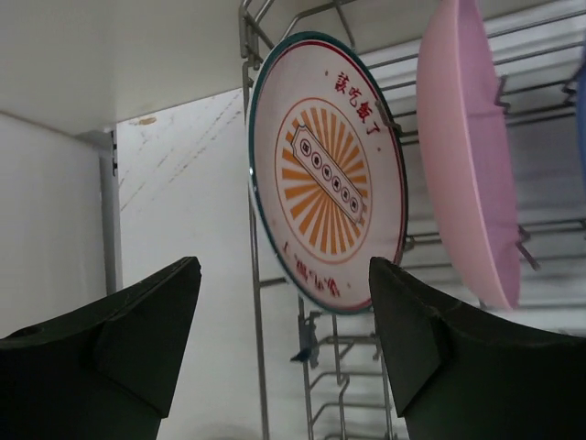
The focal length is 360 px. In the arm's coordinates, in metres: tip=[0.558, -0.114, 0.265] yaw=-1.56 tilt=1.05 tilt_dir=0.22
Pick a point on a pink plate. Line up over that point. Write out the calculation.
Pink plate: at (462, 130)
Spot straight below the gripper: (345, 265)
Error right in the picture ≈ 0.075 m
Error up in the picture ≈ 0.055 m
Picture right, in the arm's axes = (cos(yaw), sin(yaw)) = (cos(-1.56), sin(-1.56)) = (0.011, -1.000)
Picture up, in the arm's axes = (-sin(yaw), cos(yaw)) = (1.000, 0.011)
Move = error right × picture right + error up × picture up = 0.075 × (0.011, -1.000) + 0.055 × (1.000, 0.011) = (0.056, -0.074) m
Goal = tip + move = (0.558, -0.114) + (0.056, -0.074) = (0.614, -0.188) m
Distance to move = √(0.056² + (-0.074)²) = 0.093 m
Already lined up (within 0.02 m)? 0.093 ≥ 0.02, so no
